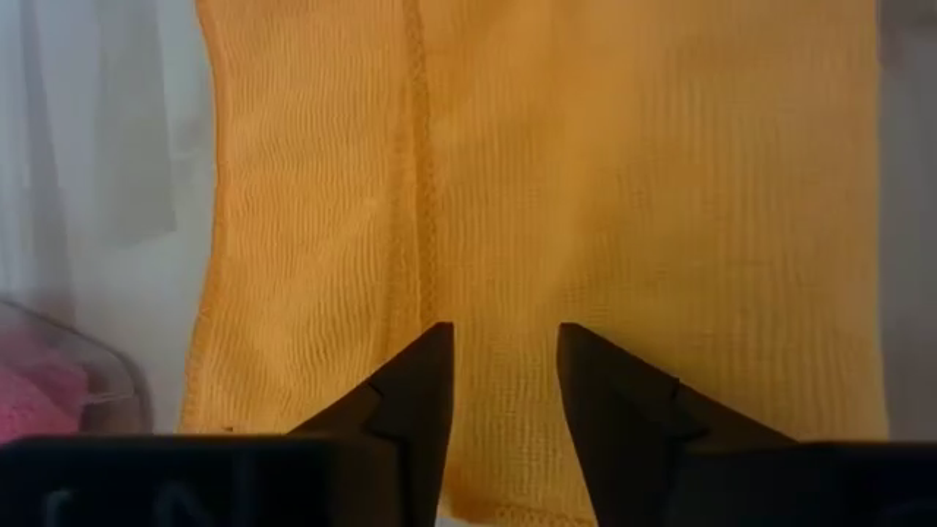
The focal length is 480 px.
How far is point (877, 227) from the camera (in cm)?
9.4
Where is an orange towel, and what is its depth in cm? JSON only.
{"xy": [586, 192], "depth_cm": 11.7}
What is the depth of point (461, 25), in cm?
13.1
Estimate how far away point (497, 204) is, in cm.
12.8
